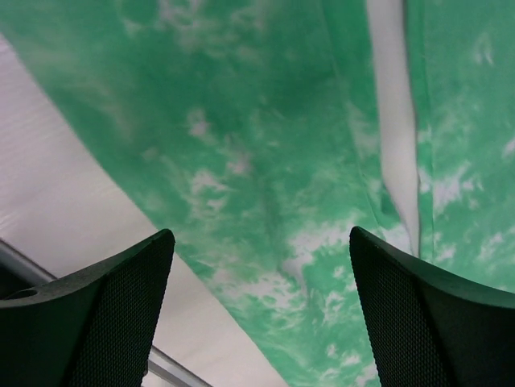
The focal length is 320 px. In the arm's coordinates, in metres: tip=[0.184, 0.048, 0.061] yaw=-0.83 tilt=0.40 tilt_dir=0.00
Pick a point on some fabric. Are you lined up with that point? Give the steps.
Fabric: pixel (265, 145)
Going straight down, the gripper lands at: (239, 187)
Offset right in the image ≈ 0.018 m
Offset up in the image ≈ 0.021 m
Image right, in the arm's axes = (cos(yaw), sin(yaw)) = (cos(-0.83), sin(-0.83)) = (0.675, -0.738)
Image up, in the arm's axes = (-sin(yaw), cos(yaw)) = (0.738, 0.675)
Move = offset right * image right + offset up * image up = 0.018 * (0.675, -0.738) + 0.021 * (0.738, 0.675) = (0.028, 0.001) m
New position = tip + move = (0.184, 0.048) + (0.028, 0.001) = (0.212, 0.049) m
Distance to move = sqrt(0.028^2 + 0.001^2) = 0.028 m
Lined up (within 0.02 m)? 0.028 >= 0.02, so no
